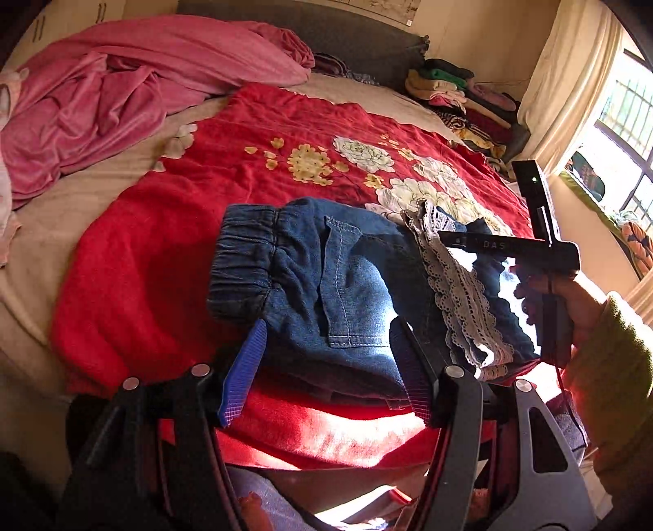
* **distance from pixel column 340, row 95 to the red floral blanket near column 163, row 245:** 99cm.
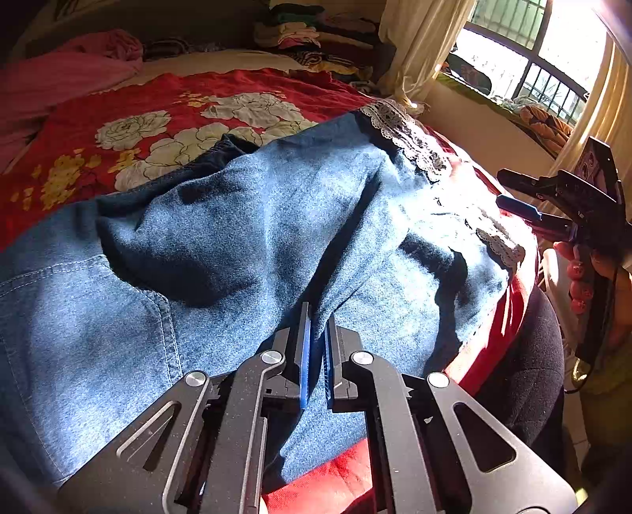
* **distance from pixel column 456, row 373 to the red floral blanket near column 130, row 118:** 45cm.
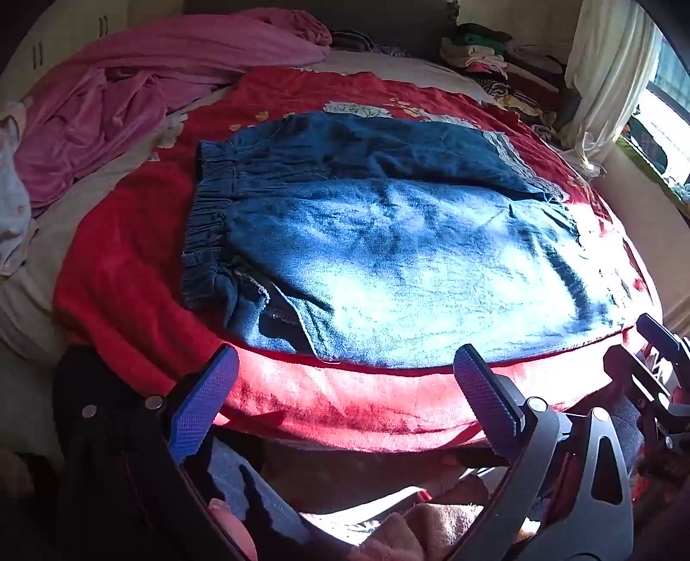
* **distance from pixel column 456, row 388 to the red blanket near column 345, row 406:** 8cm.
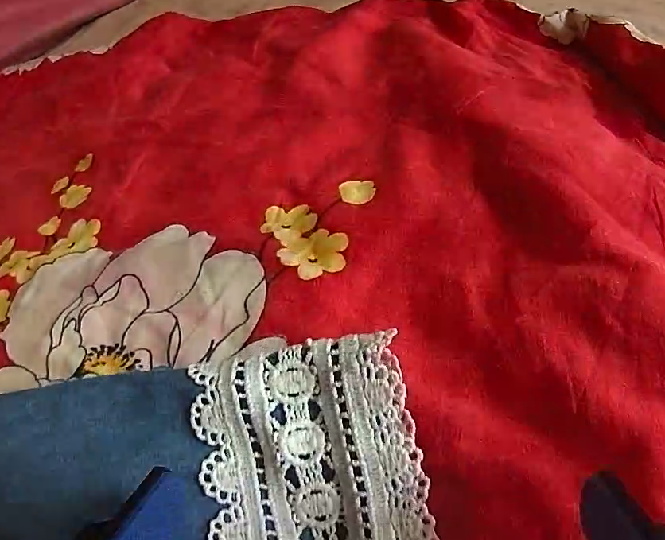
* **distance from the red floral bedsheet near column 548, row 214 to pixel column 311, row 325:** 10cm.
